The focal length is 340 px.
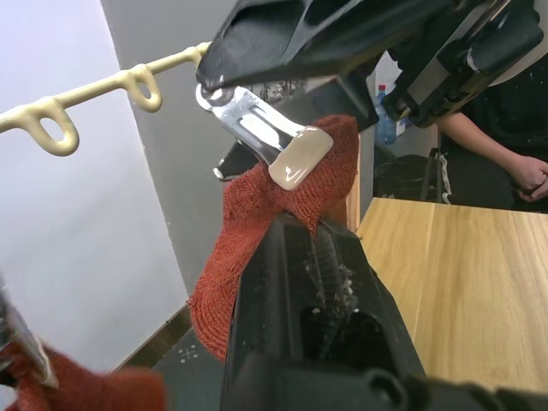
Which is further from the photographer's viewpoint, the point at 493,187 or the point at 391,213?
the point at 493,187

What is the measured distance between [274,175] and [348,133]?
25mm

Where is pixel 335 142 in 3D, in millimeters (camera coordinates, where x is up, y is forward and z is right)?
(18, 94, 18)

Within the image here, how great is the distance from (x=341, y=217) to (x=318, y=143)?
0.022 metres

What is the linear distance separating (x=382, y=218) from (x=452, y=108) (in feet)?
1.331

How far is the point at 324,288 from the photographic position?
0.067m

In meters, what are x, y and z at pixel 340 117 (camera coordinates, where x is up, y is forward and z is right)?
(0.027, 0.101, 0.021)

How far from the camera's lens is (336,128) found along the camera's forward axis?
95 mm

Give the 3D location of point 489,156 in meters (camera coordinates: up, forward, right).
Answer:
(0.133, 0.878, 0.577)

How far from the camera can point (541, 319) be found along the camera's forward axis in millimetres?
280

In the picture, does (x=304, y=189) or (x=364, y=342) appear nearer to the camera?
(x=364, y=342)

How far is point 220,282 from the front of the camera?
104mm

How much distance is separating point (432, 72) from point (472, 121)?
3.045 ft

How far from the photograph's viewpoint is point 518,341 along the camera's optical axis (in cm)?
27.1

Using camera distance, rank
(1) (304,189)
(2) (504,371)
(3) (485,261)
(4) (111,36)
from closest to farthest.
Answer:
(1) (304,189), (2) (504,371), (3) (485,261), (4) (111,36)

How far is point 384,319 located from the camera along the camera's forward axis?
0.062 m

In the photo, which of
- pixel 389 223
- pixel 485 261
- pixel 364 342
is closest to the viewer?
pixel 364 342

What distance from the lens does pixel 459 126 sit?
2.906ft

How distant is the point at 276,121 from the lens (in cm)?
10.0

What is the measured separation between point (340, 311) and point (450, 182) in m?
0.958

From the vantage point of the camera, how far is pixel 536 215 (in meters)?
0.400

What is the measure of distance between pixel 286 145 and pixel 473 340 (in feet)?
0.936

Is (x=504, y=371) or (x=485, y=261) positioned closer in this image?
(x=504, y=371)
